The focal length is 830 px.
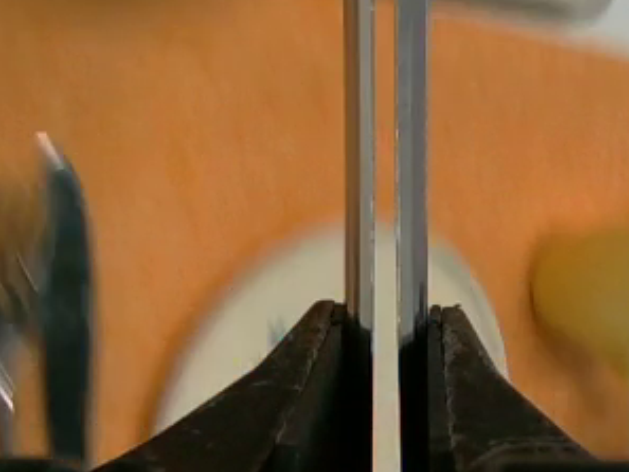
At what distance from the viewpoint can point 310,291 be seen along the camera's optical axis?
14.48 inches

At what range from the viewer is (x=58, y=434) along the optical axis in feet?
1.005

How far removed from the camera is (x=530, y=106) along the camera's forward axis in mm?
449

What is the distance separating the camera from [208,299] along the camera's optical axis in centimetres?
34.0

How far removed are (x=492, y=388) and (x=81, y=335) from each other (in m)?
0.234

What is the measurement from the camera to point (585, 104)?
1.552ft

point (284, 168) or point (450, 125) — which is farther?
point (450, 125)

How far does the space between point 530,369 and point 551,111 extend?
15.0 centimetres

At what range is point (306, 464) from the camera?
0.087 meters

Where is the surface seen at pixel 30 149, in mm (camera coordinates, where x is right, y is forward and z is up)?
(-94, 292, 29)

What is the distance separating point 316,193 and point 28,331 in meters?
0.132

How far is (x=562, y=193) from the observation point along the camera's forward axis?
18.72 inches

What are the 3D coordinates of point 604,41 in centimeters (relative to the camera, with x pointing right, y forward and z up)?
(18.3, 50.7, 12.4)

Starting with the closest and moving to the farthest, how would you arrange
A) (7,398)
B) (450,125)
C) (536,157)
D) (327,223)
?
(7,398)
(327,223)
(450,125)
(536,157)

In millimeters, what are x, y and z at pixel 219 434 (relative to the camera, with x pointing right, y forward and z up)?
(-10, 90, -21)

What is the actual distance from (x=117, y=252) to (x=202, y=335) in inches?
1.86

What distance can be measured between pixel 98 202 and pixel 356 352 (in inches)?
7.82

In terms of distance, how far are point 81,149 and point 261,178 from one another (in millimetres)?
76

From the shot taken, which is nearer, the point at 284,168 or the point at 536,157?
the point at 284,168

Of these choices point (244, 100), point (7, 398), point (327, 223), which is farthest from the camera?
point (327, 223)

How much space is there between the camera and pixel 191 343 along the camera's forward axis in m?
0.334

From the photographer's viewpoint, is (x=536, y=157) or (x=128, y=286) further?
(x=536, y=157)

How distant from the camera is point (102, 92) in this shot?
1.001ft
